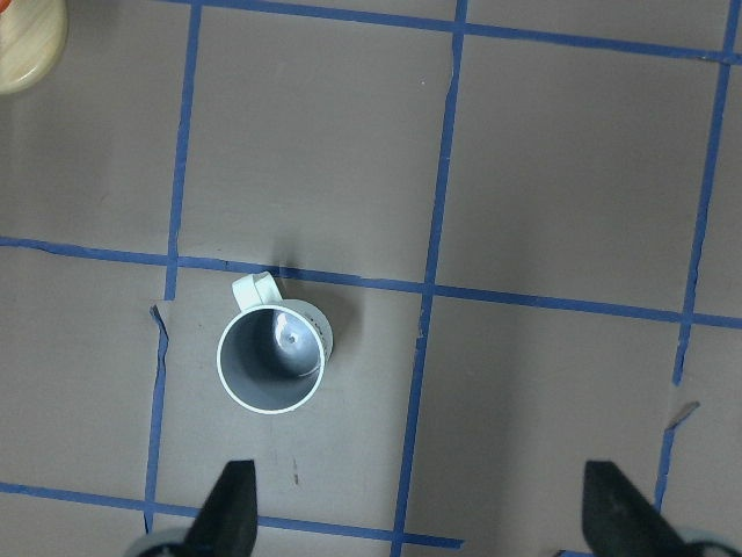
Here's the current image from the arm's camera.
The gap between the jaw tips and the cup near (273, 360) is about 35.6 cm.
